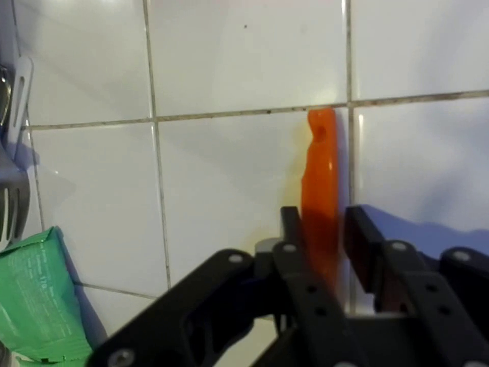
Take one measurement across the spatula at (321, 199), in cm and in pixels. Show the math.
Physical size ≈ 1.7 cm
Endpoints: (300, 199), (338, 199)
Size in pixels = 338 − 300 = 38 px
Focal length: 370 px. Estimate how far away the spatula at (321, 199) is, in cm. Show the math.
Distance = focal length × physical size ÷ size in pixels = 370 × 1.7 ÷ 38 = 16.6 cm
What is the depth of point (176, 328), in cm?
9.0
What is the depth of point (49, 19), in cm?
24.1
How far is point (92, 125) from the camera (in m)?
0.241
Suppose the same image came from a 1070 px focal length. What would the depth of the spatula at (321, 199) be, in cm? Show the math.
Distance = focal length × physical size ÷ size in pixels = 1070 × 1.7 ÷ 38 = 47.9 cm
